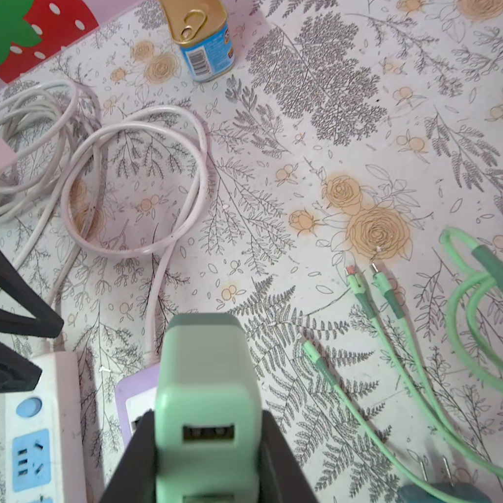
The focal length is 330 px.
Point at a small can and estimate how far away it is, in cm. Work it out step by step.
Pixel: (195, 12)
Edge pixels: (171, 33), (225, 8)
Apparent span = √((225 − 171)² + (33 − 8)²) = 60 px
True span ≈ 5.4 cm
Distance from the camera = focal length × true span / apparent span = 330 × 5.4 / 60 = 29.7 cm
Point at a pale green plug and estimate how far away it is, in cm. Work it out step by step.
Pixel: (208, 406)
Edge pixels: (155, 427), (261, 427)
Apparent span = 261 − 155 = 106 px
True span ≈ 2.5 cm
Distance from the camera = focal length × true span / apparent span = 330 × 2.5 / 106 = 7.8 cm
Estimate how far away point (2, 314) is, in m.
0.219
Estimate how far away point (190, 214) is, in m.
0.305
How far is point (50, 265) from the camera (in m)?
0.331
